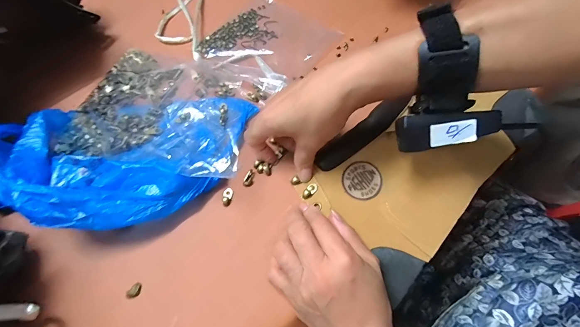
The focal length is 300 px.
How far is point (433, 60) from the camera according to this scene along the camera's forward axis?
199 millimetres

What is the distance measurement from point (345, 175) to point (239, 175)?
11.1cm

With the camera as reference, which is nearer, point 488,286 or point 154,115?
point 488,286

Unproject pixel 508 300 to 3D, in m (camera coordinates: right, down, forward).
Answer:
(0.166, 0.103, 0.224)

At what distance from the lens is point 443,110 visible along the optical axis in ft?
0.73

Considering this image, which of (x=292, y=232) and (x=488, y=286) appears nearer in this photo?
(x=292, y=232)

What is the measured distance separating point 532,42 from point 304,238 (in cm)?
19.9

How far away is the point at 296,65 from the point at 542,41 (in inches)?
10.34

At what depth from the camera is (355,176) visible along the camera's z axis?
0.990 ft

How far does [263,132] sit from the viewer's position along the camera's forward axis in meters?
0.27

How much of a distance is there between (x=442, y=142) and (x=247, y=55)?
27.0 cm

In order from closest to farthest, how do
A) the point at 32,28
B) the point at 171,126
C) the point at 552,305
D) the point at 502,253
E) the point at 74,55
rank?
1. the point at 552,305
2. the point at 171,126
3. the point at 502,253
4. the point at 32,28
5. the point at 74,55

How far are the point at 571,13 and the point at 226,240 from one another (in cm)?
30.2

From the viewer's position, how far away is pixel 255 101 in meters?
0.36

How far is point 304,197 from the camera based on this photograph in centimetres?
29.7

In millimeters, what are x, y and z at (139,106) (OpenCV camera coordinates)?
(-185, -70, 364)

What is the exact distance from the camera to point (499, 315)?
220 millimetres

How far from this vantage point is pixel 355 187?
299 mm

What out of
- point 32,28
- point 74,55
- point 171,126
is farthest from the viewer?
point 74,55

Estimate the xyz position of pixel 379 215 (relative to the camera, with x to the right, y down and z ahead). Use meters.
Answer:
(0.085, 0.050, 0.284)

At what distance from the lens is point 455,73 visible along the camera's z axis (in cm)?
20.3

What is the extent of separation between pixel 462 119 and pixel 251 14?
0.34 meters

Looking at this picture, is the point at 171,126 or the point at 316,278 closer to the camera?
the point at 316,278
